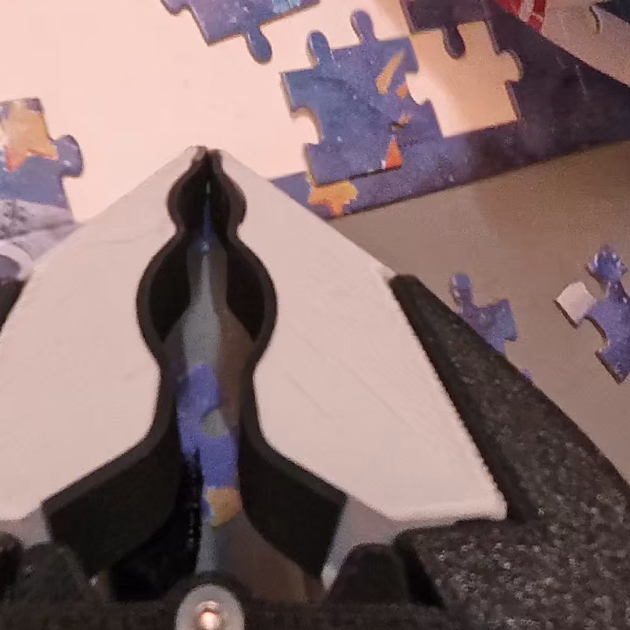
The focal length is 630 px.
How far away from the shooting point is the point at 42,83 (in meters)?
0.137

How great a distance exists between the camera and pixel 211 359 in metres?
0.152

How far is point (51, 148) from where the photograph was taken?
0.449ft

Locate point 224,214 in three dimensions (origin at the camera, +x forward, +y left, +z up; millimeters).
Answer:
(119, 19, 20)

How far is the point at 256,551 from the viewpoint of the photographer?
155 mm

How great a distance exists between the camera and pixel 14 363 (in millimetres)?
77

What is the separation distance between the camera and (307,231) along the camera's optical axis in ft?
0.347

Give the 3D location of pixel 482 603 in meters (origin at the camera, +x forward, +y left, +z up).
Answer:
(0.065, -0.014, -0.025)

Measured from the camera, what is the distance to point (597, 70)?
20.9 centimetres

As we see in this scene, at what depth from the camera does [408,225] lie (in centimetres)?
17.7

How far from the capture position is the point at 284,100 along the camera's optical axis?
163 mm
